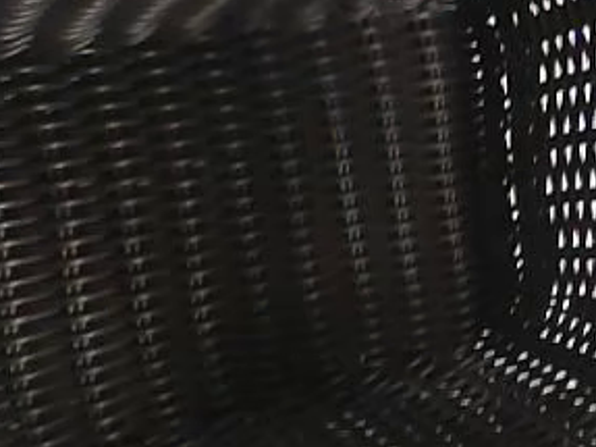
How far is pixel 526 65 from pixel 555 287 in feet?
0.25

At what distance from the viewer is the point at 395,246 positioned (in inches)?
14.29

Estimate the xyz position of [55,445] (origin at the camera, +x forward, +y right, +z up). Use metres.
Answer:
(0.303, -0.070, -0.064)

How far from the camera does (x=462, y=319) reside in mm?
377

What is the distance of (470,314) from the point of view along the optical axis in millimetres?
379

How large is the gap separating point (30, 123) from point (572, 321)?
0.19 metres

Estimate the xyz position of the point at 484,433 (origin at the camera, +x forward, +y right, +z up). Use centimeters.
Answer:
(32.4, 5.6, -6.4)

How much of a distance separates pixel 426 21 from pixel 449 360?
0.374ft

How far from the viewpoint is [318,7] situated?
326 millimetres

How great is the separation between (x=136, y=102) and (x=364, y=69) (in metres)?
0.08

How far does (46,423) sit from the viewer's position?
30.2 cm

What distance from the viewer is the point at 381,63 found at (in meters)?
0.36

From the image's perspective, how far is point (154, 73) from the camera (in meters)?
0.32

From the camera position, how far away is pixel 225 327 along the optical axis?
33.1 centimetres

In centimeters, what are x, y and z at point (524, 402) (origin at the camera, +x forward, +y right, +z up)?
(34.2, 7.2, -5.7)

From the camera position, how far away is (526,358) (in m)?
0.37

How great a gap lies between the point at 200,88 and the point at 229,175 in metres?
0.03

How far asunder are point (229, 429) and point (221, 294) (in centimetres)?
4.2
